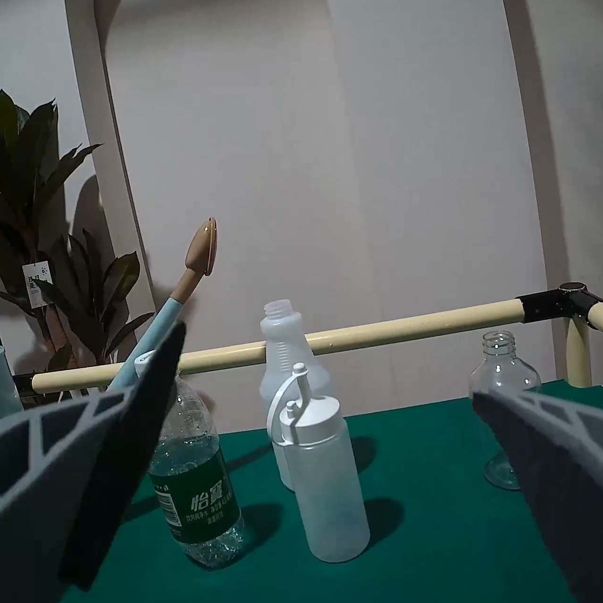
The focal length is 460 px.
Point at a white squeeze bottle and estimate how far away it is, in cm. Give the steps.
Position in the image: (313, 424)
Edges: (289, 470), (353, 453)
Size in pixels = sqrt((353 - 289)^2 + (470 - 453)^2) = 66 px
Physical size ≈ 4.9 cm
Depth = focal length * physical size / size in pixels = 460 * 4.9 / 66 = 34.2 cm
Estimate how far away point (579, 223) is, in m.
1.522
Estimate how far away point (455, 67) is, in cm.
129.1
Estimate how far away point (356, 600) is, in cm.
30.6
